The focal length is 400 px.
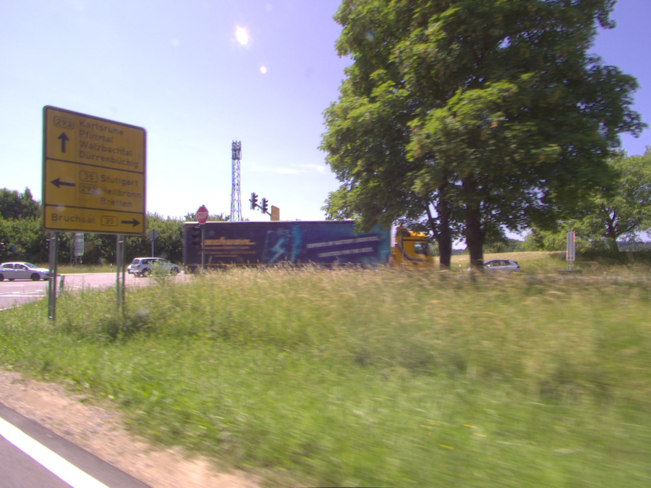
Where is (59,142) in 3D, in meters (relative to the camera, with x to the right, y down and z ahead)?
(-5.57, -2.03, 8.71)

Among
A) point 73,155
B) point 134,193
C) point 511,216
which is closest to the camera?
point 73,155

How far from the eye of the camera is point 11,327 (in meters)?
7.61

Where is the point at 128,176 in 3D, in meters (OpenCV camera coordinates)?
(-4.57, -1.51, 9.57)

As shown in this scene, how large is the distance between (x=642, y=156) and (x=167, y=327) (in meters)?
60.5

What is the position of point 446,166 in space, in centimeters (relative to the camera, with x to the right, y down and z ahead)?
(300, -183, 975)

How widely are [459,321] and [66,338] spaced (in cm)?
695

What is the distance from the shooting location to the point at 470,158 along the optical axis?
9283 millimetres

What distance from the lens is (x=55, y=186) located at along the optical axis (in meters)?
8.59

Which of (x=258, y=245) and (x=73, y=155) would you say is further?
(x=258, y=245)

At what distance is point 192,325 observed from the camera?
777cm

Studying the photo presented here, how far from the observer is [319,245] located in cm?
2595

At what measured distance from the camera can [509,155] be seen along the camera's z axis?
30.0ft

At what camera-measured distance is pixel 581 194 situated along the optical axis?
9.86 meters

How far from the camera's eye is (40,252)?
59.9m

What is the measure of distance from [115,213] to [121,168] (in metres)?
1.03

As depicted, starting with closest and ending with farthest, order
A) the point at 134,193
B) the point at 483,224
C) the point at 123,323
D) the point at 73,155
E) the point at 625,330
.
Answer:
the point at 625,330
the point at 123,323
the point at 73,155
the point at 134,193
the point at 483,224

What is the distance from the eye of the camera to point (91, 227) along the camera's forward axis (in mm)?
8978

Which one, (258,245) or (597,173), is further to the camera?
(258,245)

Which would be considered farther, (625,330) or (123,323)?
(123,323)

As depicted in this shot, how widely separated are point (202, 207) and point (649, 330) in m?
19.5

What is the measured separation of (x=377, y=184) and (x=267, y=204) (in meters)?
21.2

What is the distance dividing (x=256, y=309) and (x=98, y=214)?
469cm
